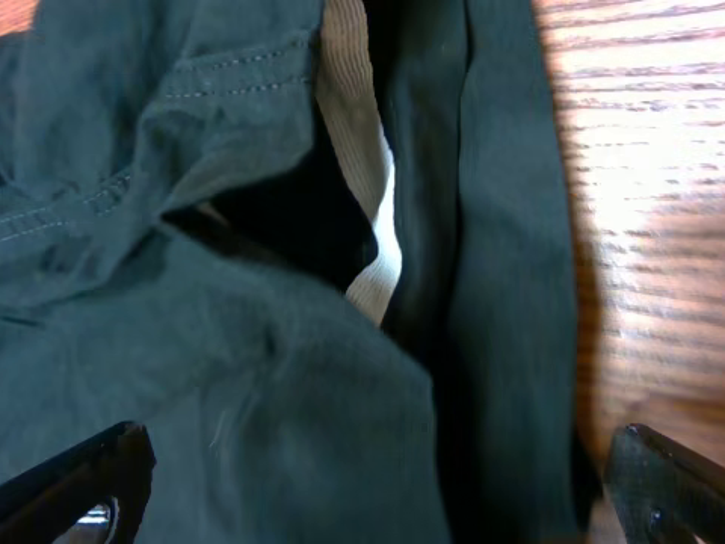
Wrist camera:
Question: Is the gripper lined up with the black cloth seen at 106,309 to within 5 cm?
Answer: No

Question: fingertips to the black cloth seen at 106,309, forward component along the gripper's axis only in centimeters? Just the number.
Answer: 9.4

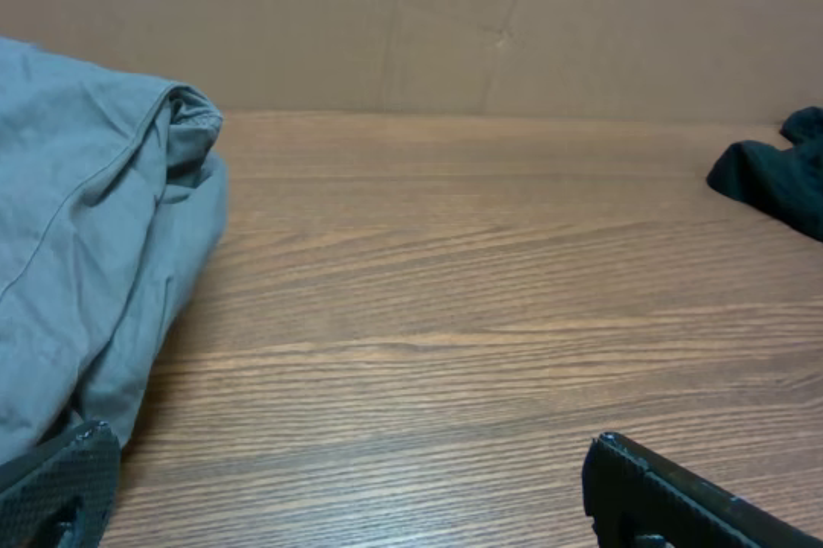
Question: fingertips to the grey garment seen at 46,174, forward component along the gripper's axis only in centimeters? Just the number.
Answer: 13.3

